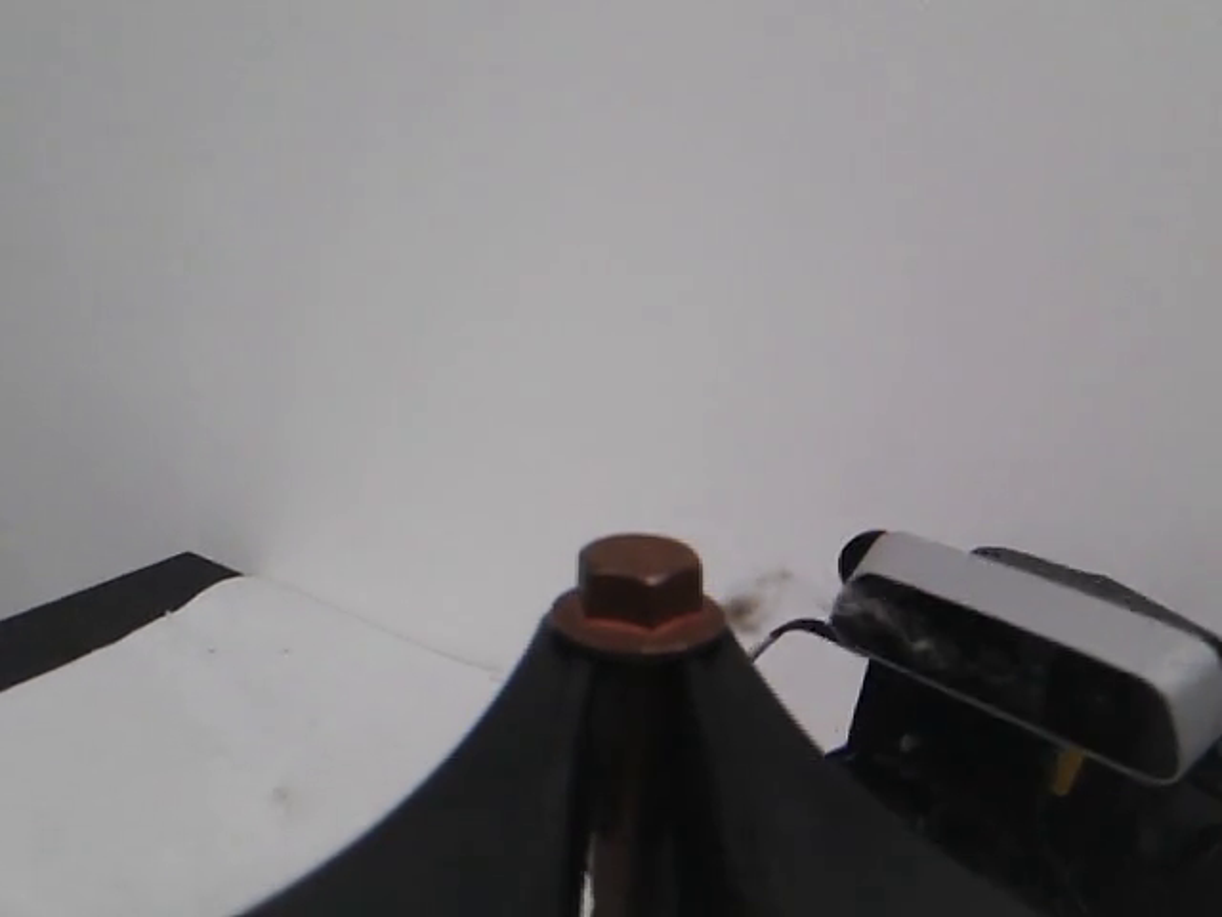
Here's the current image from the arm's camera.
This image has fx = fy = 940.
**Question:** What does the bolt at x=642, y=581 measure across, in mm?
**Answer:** ~14 millimetres

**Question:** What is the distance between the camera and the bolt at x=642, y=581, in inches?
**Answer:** ~4.1 inches

